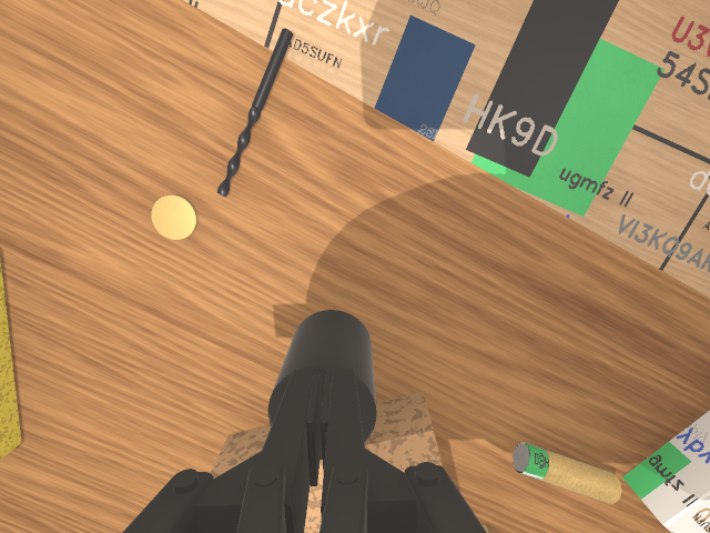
the battery left or right of hand	right
left-right and up-down from the tool axis to the cylinder	right: 0.1 centimetres / up: 0.3 centimetres
the drill bit sideways distance from gripper	left: 2.9 centimetres
the coin sideways distance from gripper	left: 6.8 centimetres
Image up/down needed from the tool axis for point (220,138)	up
point (507,456) fingertip range	13.3 centimetres
Wrist-cam up/down from the gripper's centerline toward the drill bit	up
